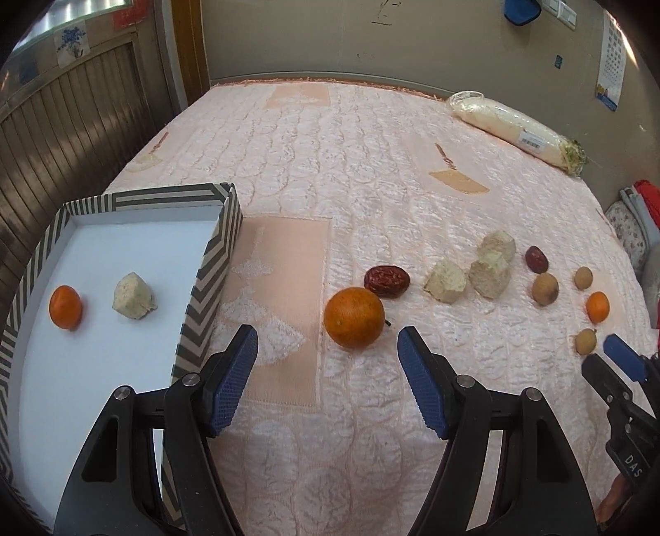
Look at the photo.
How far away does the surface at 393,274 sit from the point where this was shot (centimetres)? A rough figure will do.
around 15 cm
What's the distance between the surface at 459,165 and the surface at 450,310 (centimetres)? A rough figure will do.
around 20 cm
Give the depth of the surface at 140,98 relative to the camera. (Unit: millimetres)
around 339 mm
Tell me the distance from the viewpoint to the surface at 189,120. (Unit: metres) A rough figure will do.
around 0.31 m
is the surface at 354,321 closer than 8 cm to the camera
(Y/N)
N
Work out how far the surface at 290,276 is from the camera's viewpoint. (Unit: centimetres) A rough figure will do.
around 16 cm
